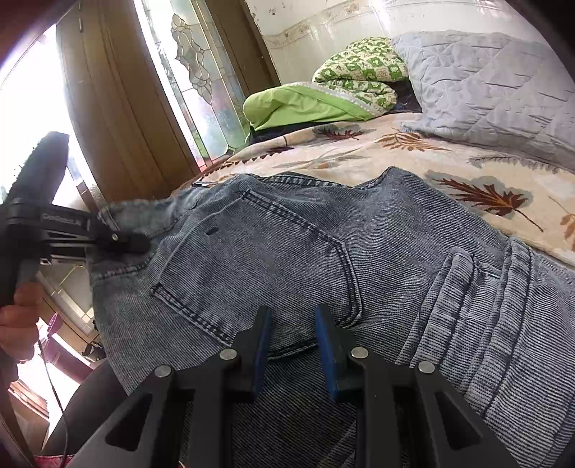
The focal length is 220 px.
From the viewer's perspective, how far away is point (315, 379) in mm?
90

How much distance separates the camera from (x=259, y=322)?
0.098m

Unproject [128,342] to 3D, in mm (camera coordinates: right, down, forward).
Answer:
(-100, 54, 100)

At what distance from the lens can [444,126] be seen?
0.287 meters

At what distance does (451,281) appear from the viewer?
0.290ft

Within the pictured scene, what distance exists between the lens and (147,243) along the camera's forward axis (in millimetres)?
173

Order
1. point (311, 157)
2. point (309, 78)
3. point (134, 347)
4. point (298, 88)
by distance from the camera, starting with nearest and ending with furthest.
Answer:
1. point (134, 347)
2. point (311, 157)
3. point (298, 88)
4. point (309, 78)

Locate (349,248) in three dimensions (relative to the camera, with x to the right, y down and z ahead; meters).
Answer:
(0.037, -0.003, 0.138)

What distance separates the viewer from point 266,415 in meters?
0.080

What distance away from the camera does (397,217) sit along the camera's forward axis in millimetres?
135

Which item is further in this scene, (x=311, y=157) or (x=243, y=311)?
(x=311, y=157)

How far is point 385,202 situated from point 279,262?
0.089 meters

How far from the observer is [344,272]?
0.420ft

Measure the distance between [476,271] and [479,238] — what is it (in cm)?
3.0

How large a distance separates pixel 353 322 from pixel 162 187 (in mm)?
936

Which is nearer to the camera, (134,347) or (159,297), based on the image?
(134,347)

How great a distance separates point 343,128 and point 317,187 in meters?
0.386
